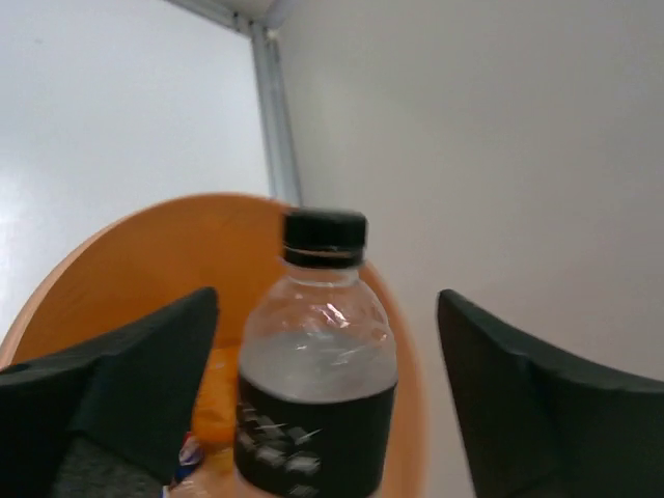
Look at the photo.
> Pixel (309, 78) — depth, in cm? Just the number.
64.3
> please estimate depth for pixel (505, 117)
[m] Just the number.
0.379
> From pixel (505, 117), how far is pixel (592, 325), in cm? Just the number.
19.8
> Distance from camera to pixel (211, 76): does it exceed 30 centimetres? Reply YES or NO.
YES
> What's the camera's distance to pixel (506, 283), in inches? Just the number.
14.3
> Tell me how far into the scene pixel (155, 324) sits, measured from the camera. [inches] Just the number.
4.2
